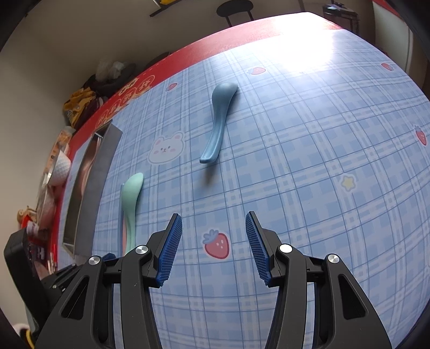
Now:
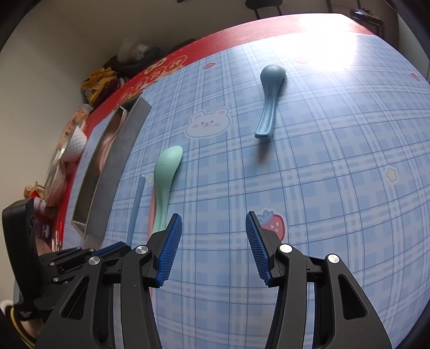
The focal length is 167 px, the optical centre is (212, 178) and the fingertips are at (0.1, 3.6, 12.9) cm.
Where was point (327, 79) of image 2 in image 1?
[280, 88]
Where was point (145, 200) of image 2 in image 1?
[118, 223]
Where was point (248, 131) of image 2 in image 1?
[198, 155]
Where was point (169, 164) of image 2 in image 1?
[132, 191]
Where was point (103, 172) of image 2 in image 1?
[84, 198]
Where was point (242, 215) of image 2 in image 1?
[192, 234]
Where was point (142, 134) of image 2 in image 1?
[115, 161]
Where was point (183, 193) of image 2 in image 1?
[147, 216]
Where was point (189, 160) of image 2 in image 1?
[151, 185]
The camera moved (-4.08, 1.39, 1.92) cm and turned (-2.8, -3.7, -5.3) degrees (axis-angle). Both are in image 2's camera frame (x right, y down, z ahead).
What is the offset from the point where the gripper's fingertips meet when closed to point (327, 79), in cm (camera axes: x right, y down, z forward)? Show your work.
Match in image 1: (280, 88)
Lens distortion: too large to triangulate
Depth by eye ≈ 15.2 cm
Right of the camera ≈ 15.5 cm
Down from the camera ≈ -13.3 cm
Offset = (right, down, depth) - fingertips = (15.5, -13.3, 15.2) - (0.1, 3.6, 12.9) = (15.4, -16.9, 2.3) cm
Is that point where the fingertips would close? no
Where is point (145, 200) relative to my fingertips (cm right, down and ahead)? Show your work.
Match in image 1: (118, 223)
Lens distortion: too large to triangulate
Depth by eye ≈ 20.7 cm
Right of the camera ≈ -8.9 cm
Down from the camera ≈ 3.0 cm
Offset = (right, down, depth) - fingertips = (-8.9, 3.0, 20.7) - (0.1, 3.6, 12.9) = (-9.0, -0.6, 7.8) cm
Is that point where the fingertips would close? no
